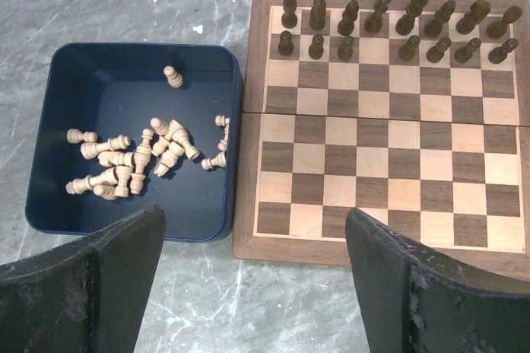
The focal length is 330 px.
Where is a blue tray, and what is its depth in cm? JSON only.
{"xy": [110, 90], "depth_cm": 36.9}
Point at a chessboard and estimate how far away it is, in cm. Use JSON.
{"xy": [390, 136], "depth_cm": 32.1}
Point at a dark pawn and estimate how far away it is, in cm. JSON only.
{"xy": [497, 55], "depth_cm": 32.0}
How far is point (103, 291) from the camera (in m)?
0.093
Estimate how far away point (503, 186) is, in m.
0.308
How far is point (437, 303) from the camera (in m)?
0.068
